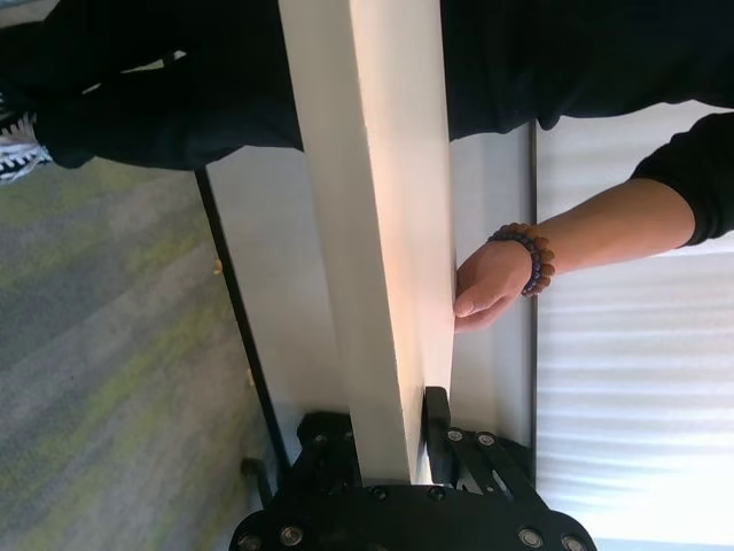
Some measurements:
[INFO] the point at [664, 382] depth (from camera): 1.4 meters
[INFO] which farther the point at [28, 307] vs the point at [208, 193]: the point at [208, 193]
[INFO] the point at [516, 439] camera distance: 1.5 meters
[INFO] the point at [75, 265] camera range: 0.9 meters
[INFO] distance between the point at [516, 439] and the point at [664, 382]: 0.5 meters
